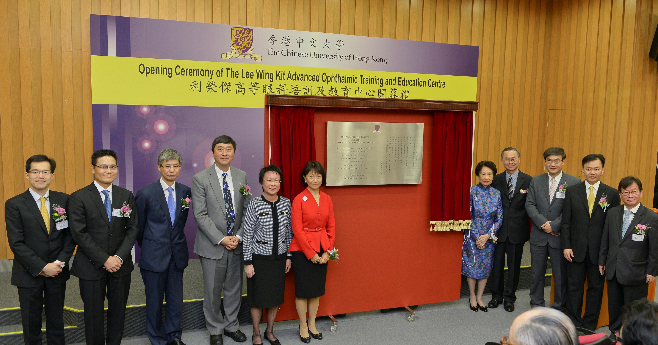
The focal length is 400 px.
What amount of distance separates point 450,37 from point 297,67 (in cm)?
235

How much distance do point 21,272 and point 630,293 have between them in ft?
14.9

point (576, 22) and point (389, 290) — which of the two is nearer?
point (389, 290)

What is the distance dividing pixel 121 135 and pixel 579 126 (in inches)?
237

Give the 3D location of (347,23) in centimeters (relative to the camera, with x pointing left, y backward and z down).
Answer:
(-24, -520, -196)

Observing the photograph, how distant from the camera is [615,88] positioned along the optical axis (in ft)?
17.1

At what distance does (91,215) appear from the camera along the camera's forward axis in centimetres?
275

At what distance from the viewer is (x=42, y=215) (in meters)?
2.69

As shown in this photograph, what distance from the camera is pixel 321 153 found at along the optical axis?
139 inches

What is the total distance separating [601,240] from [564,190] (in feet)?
1.79

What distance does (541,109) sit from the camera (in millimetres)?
6133

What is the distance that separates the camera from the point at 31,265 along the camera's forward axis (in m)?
2.61

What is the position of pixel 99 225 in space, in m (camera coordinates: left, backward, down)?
(1.61, -2.77, 0.37)

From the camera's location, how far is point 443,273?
400cm

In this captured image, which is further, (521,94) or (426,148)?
(521,94)

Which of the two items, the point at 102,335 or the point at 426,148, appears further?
the point at 426,148

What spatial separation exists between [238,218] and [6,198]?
286 cm

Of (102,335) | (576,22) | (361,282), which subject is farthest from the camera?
(576,22)

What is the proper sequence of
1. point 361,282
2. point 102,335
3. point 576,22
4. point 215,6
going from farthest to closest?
point 576,22, point 215,6, point 361,282, point 102,335

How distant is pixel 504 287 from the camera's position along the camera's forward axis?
4340 mm

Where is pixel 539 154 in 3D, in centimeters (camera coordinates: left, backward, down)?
(-329, -617, -29)

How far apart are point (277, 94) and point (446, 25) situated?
289cm

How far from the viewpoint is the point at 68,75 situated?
14.0ft
